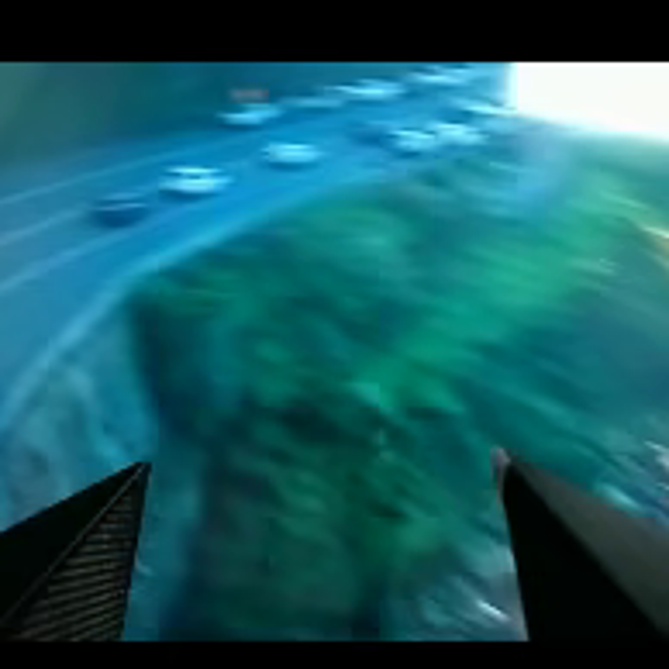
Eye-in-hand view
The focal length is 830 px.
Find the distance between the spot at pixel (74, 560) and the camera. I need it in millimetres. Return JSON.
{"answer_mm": 90}
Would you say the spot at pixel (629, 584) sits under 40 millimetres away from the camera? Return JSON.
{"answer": false}
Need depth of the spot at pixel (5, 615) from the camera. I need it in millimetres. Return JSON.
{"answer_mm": 75}
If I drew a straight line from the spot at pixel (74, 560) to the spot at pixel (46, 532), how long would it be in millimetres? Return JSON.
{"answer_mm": 5}
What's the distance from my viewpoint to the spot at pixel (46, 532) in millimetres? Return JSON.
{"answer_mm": 92}
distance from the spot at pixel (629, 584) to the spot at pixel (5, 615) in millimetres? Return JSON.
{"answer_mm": 60}
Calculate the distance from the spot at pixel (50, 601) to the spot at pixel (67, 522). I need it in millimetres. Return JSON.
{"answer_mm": 12}
